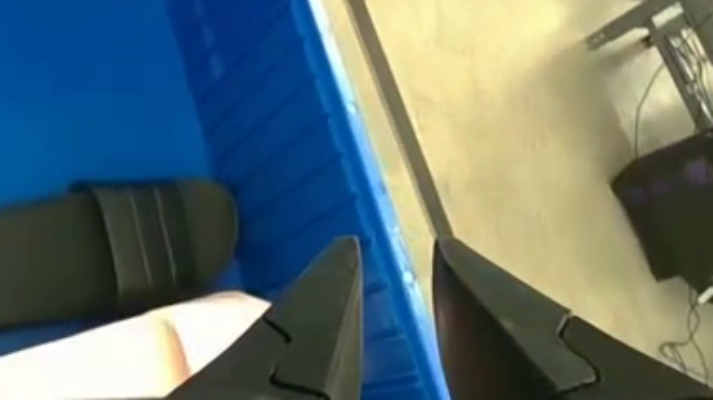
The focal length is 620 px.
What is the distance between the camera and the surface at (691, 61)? around 273.1 cm
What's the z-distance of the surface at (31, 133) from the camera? around 49.5 cm
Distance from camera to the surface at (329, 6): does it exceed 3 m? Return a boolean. false
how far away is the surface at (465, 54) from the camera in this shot around 230.0 cm
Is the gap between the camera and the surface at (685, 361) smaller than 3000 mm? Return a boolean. true
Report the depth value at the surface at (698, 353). around 249.1 cm
